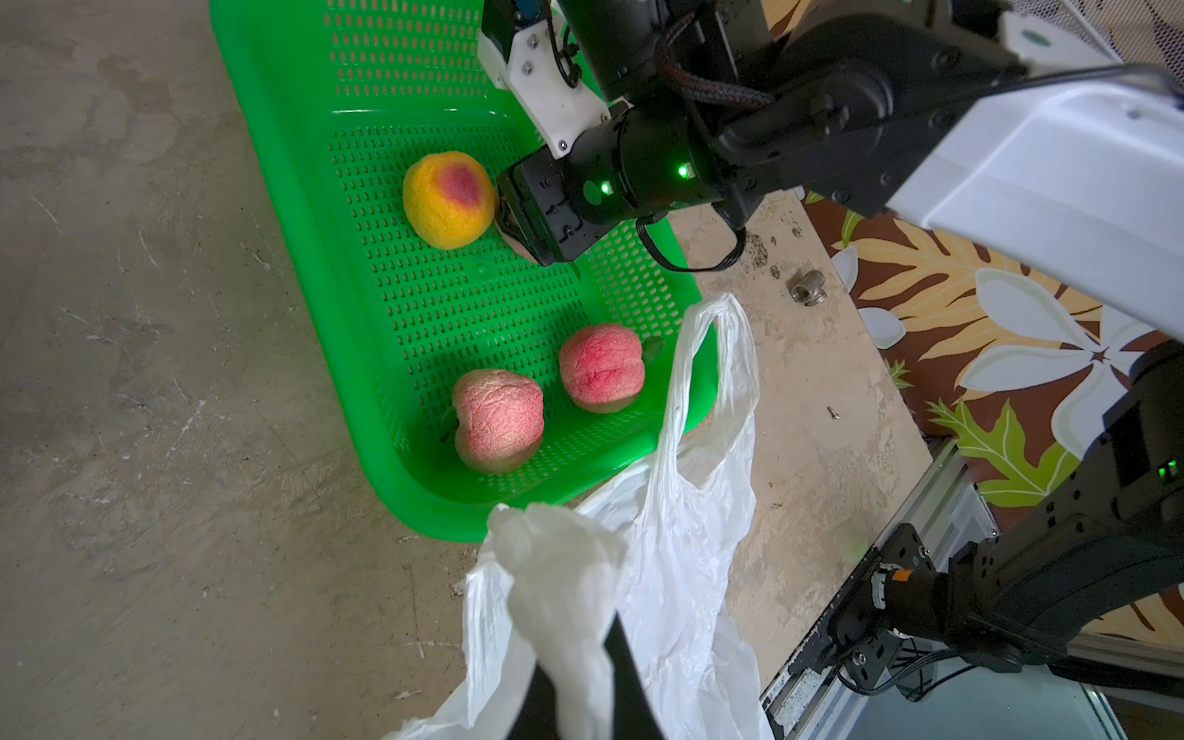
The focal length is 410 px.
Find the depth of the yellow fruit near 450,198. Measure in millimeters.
305 mm
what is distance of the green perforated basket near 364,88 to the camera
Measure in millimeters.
340 mm
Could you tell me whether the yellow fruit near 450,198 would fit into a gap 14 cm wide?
yes
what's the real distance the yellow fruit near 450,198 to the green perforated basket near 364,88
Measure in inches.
5.2 in
